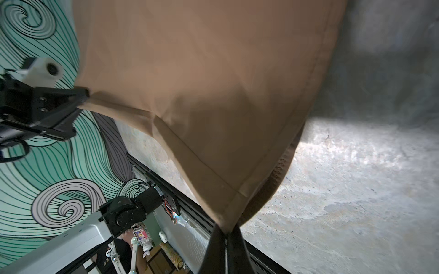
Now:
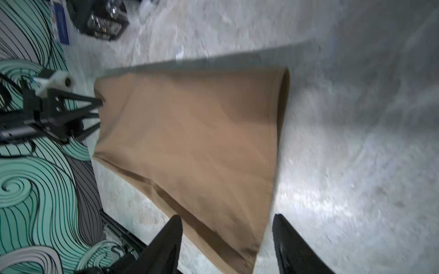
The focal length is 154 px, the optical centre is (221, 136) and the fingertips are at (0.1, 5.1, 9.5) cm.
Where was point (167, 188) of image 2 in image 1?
[164, 115]
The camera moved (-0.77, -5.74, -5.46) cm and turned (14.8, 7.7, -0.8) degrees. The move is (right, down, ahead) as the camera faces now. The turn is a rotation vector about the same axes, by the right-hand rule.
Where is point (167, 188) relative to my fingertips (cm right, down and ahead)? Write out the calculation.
Match in image 1: (164, 115)
Lens distortion: small, but non-square pixels can throw off triangulation
Depth ≈ 26.9 cm
Right of the camera ≈ -9.5 cm
Down from the camera ≈ 8.6 cm
Offset = (right, down, depth) - fingertips = (-9.5, 8.6, 26.9) - (0.1, 5.1, 9.5) = (-9.6, 3.5, 17.4) cm
Between the fingers? no
